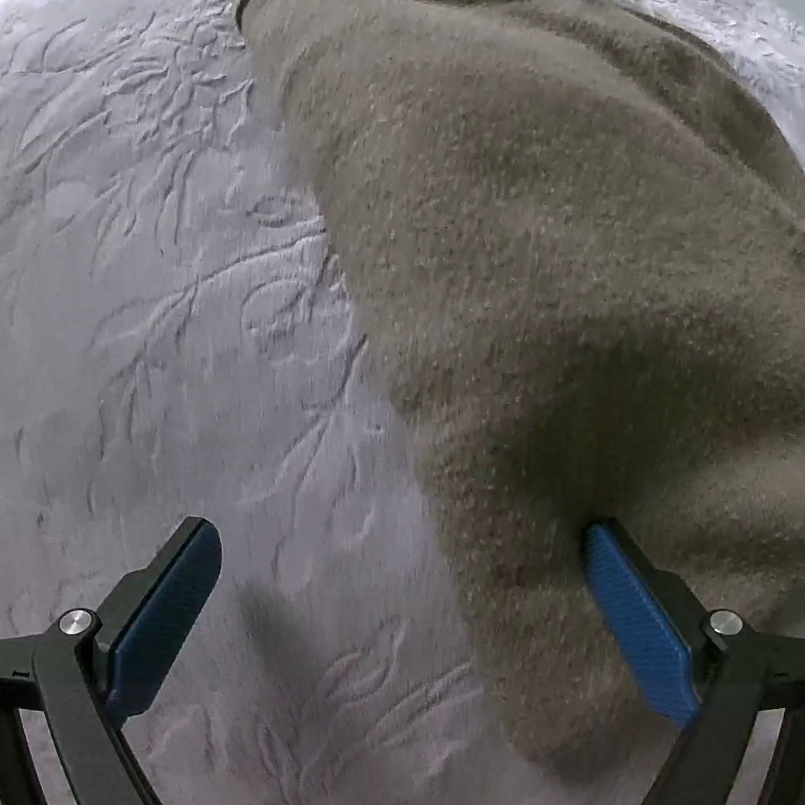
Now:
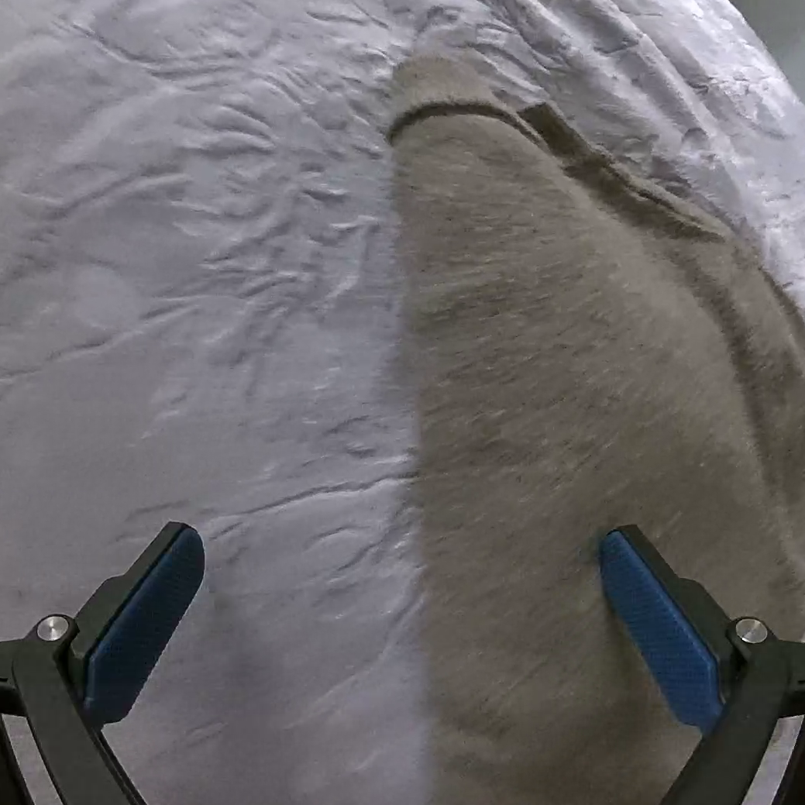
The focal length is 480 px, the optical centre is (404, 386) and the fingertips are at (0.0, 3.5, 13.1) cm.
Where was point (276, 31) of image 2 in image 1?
[154, 13]
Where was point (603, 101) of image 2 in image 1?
out of view
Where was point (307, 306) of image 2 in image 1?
[210, 144]
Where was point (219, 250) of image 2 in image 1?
[141, 137]
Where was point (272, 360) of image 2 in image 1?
[190, 183]
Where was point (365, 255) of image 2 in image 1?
[249, 103]
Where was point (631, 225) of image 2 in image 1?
[461, 5]
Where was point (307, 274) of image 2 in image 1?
[207, 127]
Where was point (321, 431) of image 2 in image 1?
[242, 214]
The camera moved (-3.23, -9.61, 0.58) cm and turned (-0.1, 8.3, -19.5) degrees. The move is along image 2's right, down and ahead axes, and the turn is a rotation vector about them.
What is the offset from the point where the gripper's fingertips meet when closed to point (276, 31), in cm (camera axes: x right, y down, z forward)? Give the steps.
Same point in image 1: (154, 13)
Lens distortion: too large to triangulate
Depth by eye ~ 15.1 cm
Right of the camera ~ -5.2 cm
Down from the camera ~ -14.5 cm
Offset = (right, down, depth) - fingertips = (-5.2, -14.5, 15.1) - (0.0, 3.5, 13.1) = (-5.2, -18.0, 2.0) cm
Is that point where the fingertips would close? no
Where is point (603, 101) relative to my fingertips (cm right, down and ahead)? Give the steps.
Same point in image 1: out of view, so can't triangulate
Depth by eye ~ 19.8 cm
Right of the camera ~ 10.2 cm
Down from the camera ~ -14.6 cm
Offset = (right, down, depth) - fingertips = (10.2, -14.6, 19.8) - (0.0, 3.5, 13.1) = (10.2, -18.1, 6.7) cm
Is that point where the fingertips would close? no
